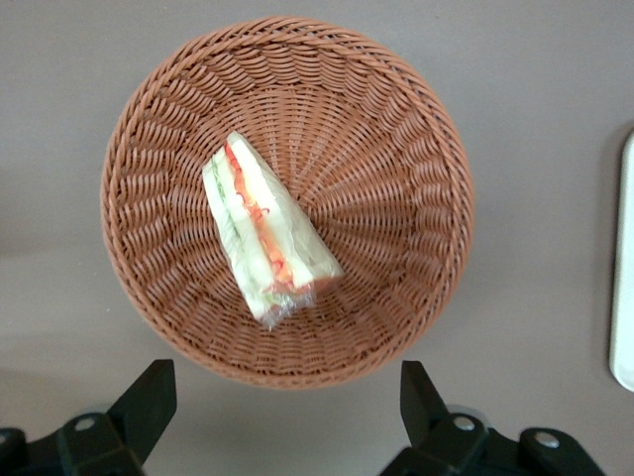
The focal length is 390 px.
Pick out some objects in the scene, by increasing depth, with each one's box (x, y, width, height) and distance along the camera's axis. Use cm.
wrapped sandwich: [203, 132, 140, 196]; 24.5 cm
brown wicker basket: [101, 17, 372, 372]; 32.3 cm

